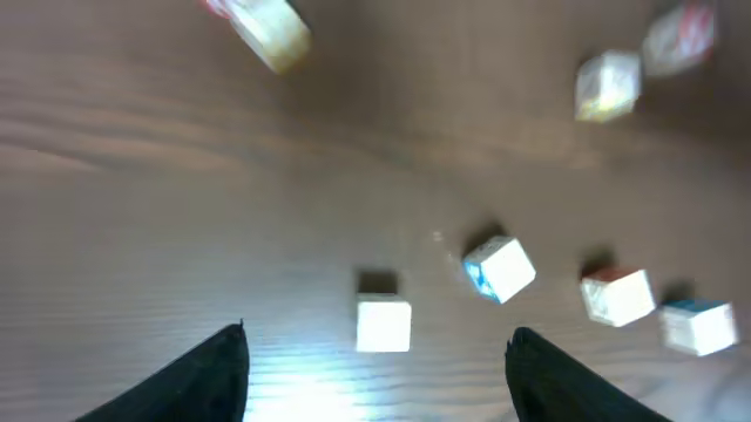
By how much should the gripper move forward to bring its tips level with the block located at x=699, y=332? ~5.5 inches.
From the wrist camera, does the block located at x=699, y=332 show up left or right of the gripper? Right.
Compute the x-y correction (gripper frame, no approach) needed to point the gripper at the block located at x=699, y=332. Right: 9.4 inches, down: 5.1 inches.
